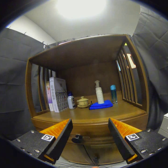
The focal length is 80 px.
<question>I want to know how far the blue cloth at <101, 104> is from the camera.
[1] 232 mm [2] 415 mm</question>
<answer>2</answer>
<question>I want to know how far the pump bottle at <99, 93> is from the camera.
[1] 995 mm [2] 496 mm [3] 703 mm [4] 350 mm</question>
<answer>2</answer>
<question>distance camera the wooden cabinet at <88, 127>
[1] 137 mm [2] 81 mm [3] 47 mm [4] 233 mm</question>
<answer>4</answer>
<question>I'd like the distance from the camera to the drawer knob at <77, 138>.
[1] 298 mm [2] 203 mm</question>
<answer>2</answer>
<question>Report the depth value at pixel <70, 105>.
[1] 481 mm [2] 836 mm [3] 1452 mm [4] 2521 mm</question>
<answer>1</answer>
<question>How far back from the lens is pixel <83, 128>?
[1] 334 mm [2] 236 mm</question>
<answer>2</answer>
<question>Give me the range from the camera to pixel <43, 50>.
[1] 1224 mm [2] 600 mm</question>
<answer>1</answer>
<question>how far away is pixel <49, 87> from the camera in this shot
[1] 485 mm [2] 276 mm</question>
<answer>1</answer>
